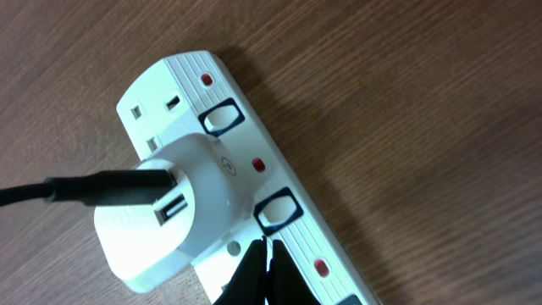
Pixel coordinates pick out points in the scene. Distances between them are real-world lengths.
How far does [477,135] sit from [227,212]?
11.3 centimetres

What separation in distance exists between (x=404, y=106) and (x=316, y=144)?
0.046m

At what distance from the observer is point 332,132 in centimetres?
14.2

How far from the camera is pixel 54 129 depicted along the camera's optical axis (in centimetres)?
21.4

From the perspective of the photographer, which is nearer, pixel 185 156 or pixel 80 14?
pixel 185 156

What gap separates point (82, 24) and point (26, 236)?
17.4 cm

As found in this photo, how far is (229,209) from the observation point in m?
0.103

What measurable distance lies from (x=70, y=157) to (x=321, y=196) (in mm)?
189

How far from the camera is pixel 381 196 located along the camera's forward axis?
5.21 inches

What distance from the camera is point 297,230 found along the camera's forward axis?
0.124 metres

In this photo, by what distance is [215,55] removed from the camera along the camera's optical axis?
157 millimetres

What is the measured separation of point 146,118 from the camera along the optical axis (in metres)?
0.152

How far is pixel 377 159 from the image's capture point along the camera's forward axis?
0.134 meters

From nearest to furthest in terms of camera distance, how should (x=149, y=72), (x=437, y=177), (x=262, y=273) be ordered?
1. (x=262, y=273)
2. (x=437, y=177)
3. (x=149, y=72)

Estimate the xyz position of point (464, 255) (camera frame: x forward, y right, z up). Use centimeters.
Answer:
(11.9, 8.6, -4.5)

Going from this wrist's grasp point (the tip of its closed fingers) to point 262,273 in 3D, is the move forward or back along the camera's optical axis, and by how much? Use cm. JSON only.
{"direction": "back", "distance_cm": 2.4}

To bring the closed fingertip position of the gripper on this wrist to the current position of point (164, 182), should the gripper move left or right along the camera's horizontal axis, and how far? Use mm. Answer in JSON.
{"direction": "left", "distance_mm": 37}

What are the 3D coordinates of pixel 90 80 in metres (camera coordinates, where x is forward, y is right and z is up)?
(0.204, -0.134, 0.053)

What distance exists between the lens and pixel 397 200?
13.0 centimetres

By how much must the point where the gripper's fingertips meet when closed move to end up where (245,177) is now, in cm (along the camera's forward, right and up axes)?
(3.6, -1.1, 2.3)

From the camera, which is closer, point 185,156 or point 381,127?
point 185,156

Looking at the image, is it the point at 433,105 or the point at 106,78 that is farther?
the point at 106,78

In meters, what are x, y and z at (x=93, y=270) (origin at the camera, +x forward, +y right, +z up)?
(0.191, -0.123, -0.083)

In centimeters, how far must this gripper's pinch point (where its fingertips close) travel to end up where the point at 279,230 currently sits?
3.0

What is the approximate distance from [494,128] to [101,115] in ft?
0.770

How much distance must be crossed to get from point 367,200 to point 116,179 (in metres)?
0.109

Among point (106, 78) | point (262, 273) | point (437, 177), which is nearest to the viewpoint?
point (262, 273)
